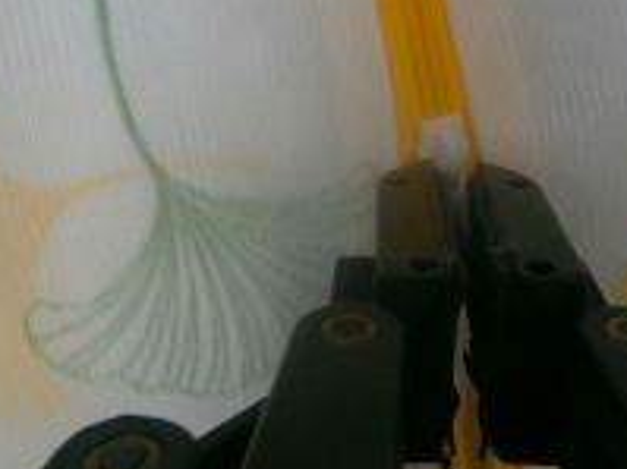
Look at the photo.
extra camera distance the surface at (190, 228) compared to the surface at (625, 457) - 57 mm
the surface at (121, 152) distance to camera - 114 mm
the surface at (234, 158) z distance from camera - 96 mm
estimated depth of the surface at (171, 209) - 116 mm
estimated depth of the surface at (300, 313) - 100 mm
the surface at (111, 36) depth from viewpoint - 111 mm
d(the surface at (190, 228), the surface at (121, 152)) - 17 mm
